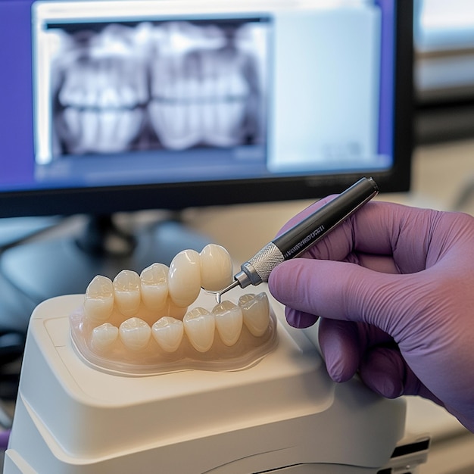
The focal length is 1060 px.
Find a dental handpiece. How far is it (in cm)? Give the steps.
Position in the image: (303, 235)
Edges: (216, 297), (374, 182)
Size in pixels = sqrt((374 - 216)**2 + (297 - 182)**2) = 195 px
Actual size ~ 7.1 cm
Depth = focal length * actual size / size in pixels = 1060 * 7.1 / 195 = 38.6 cm
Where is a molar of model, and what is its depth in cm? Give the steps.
Position in the image: (185, 278)
Edges: (181, 306), (188, 249)
Size in pixels = sqrt((188 - 181)**2 + (306 - 249)**2) = 57 px
Actual size ~ 2.0 cm
Depth = focal length * actual size / size in pixels = 1060 * 2.0 / 57 = 37.2 cm
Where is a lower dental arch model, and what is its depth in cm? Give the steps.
Position in the image: (171, 319)
Edges: (71, 322), (272, 315)
Size in pixels = sqrt((272 - 71)**2 + (322 - 315)**2) = 201 px
Actual size ~ 7.0 cm
Depth = focal length * actual size / size in pixels = 1060 * 7.0 / 201 = 36.9 cm
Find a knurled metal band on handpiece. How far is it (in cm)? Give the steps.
Position in the image: (260, 266)
Edges: (239, 284), (279, 248)
Size in pixels = sqrt((279 - 239)**2 + (284 - 248)**2) = 54 px
Actual size ~ 1.9 cm
Depth = focal length * actual size / size in pixels = 1060 * 1.9 / 54 = 37.3 cm
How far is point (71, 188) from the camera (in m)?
0.495
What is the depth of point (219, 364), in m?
0.364
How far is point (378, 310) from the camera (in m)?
0.364
